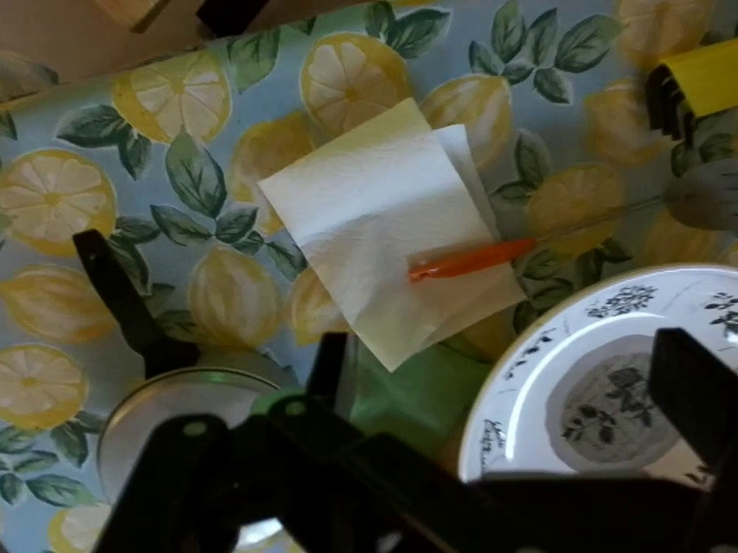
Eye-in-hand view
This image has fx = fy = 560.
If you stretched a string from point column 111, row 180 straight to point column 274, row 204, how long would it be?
113 millimetres or so.
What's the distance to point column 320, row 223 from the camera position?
The depth is 427 millimetres.
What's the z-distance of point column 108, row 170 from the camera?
I'd say 406 millimetres.
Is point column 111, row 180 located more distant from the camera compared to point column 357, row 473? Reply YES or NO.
YES.
